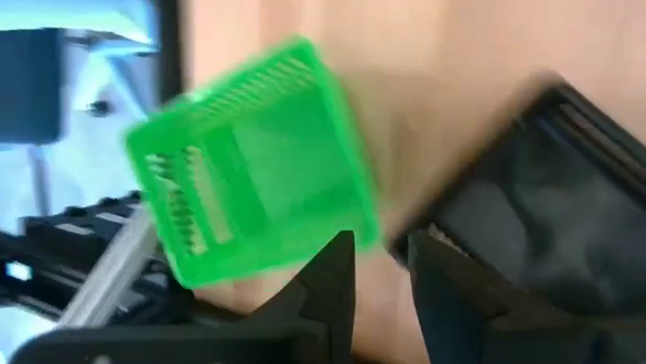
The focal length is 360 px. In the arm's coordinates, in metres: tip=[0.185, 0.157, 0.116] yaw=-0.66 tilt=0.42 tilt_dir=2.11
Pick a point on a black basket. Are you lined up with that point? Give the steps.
Black basket: at (562, 209)
Spot straight below the gripper: (446, 178)
Gap right in the image ≈ 0.065 m
Gap up in the image ≈ -0.012 m
Image right, in the arm's axes = (cos(yaw), sin(yaw)) = (cos(-0.66), sin(-0.66)) = (0.790, -0.613)
Image up, in the arm's axes = (-sin(yaw), cos(yaw)) = (0.613, 0.790)
Move = gap right × image right + gap up × image up = 0.065 × (0.790, -0.613) + (-0.012) × (0.613, 0.790) = (0.044, -0.049) m
New position = tip + move = (0.185, 0.157) + (0.044, -0.049) = (0.229, 0.108) m
Distance to move = √(0.044² + (-0.049)²) = 0.066 m
Lined up (within 0.02 m)? 0.066 ≥ 0.02, so no
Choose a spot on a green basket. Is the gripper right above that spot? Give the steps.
Green basket: at (254, 154)
Spot straight below the gripper: (446, 178)
Gap right in the image ≈ -0.139 m
Gap up in the image ≈ 0.008 m
Image right, in the arm's axes = (cos(yaw), sin(yaw)) = (cos(-0.66), sin(-0.66)) = (0.790, -0.613)
Image up, in the arm's axes = (-sin(yaw), cos(yaw)) = (0.613, 0.790)
Move = gap right × image right + gap up × image up = -0.139 × (0.790, -0.613) + 0.008 × (0.613, 0.790) = (-0.105, 0.092) m
New position = tip + move = (0.185, 0.157) + (-0.105, 0.092) = (0.080, 0.249) m
Distance to move = √((-0.105)² + 0.092²) = 0.140 m
Lined up (within 0.02 m)? 0.140 ≥ 0.02, so no
